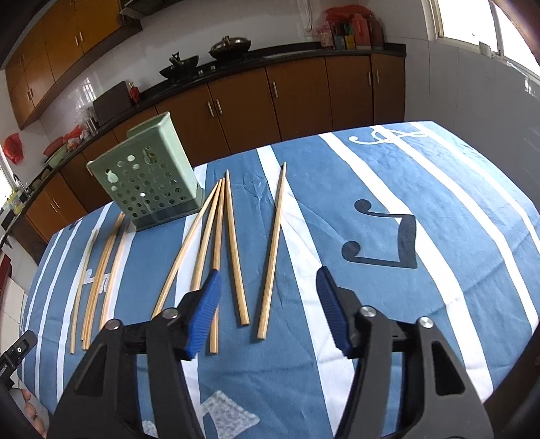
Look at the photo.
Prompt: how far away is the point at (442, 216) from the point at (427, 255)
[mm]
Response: 69 mm

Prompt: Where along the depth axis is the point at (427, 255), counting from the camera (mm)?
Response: 167 mm

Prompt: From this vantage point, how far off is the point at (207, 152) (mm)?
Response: 1353 mm

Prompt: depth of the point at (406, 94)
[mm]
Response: 1208 mm

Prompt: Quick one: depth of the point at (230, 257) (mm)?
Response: 219 mm

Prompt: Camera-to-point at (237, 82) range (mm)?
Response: 1064 mm

